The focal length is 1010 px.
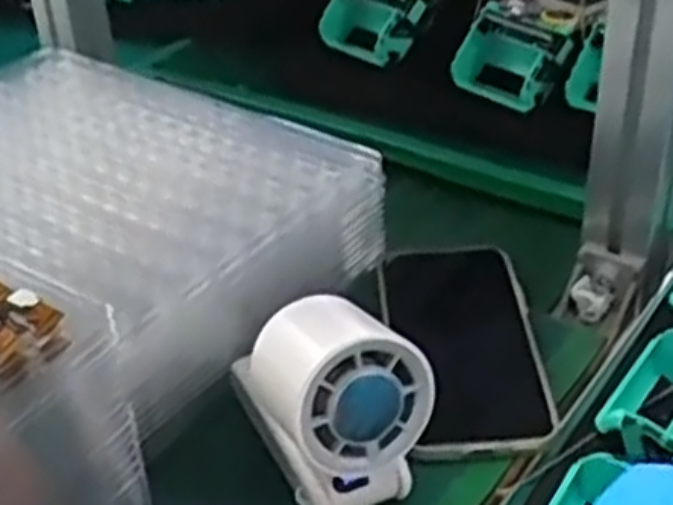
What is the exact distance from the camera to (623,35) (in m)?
0.52

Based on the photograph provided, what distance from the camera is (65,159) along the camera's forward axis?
59.8 cm

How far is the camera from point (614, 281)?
1.855 feet

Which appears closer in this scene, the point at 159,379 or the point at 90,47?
the point at 159,379

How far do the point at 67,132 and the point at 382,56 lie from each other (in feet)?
0.84

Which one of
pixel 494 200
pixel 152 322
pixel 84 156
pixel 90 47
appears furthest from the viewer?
pixel 90 47

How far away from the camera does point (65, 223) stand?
547 millimetres

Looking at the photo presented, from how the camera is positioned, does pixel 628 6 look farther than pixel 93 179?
No

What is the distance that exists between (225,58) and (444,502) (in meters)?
0.53

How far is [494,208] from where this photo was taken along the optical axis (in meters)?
0.68

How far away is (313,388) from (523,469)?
132mm

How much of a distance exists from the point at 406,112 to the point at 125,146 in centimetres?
23.4

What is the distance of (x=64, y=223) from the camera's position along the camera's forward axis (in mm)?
547

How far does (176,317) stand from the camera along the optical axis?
489 millimetres

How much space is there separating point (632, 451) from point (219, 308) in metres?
0.21

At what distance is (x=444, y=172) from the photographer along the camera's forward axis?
70.5 centimetres

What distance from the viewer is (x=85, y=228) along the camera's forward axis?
0.54 meters

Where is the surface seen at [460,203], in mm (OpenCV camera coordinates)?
(83, -32, 682)

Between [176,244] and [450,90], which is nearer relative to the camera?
[176,244]

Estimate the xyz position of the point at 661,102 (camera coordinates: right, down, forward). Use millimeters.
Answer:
(162, -75, 511)

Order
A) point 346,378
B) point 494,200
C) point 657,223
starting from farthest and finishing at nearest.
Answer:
point 494,200
point 657,223
point 346,378

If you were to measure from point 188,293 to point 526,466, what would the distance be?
0.18 meters

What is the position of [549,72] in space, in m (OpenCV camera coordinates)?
(0.145, -0.123, 0.695)
